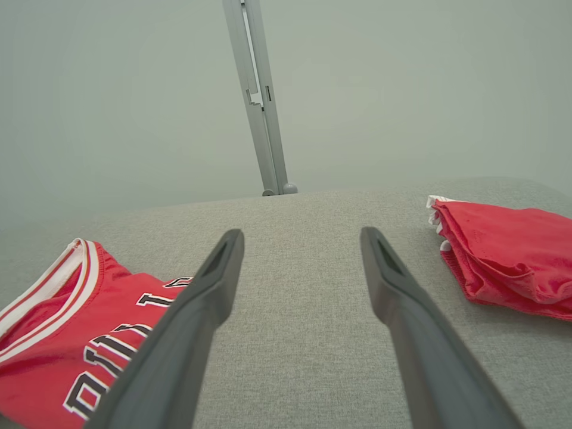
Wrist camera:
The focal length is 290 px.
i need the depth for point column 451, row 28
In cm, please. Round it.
60 cm
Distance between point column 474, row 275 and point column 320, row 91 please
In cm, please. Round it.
58 cm
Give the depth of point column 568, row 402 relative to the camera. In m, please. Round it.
0.19 m
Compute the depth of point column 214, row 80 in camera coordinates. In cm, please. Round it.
70 cm
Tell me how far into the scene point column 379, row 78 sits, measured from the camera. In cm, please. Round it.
67 cm
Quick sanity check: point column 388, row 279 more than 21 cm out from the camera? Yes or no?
No
